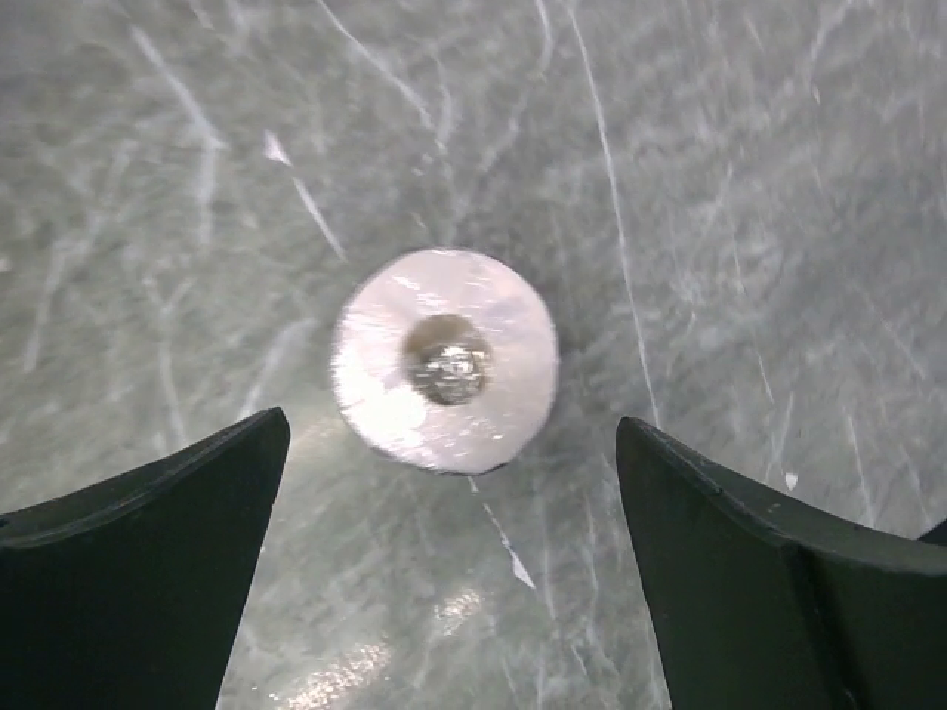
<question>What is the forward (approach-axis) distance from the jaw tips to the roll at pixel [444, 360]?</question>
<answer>3.1 in</answer>
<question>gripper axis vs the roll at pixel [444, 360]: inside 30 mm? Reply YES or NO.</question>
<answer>NO</answer>
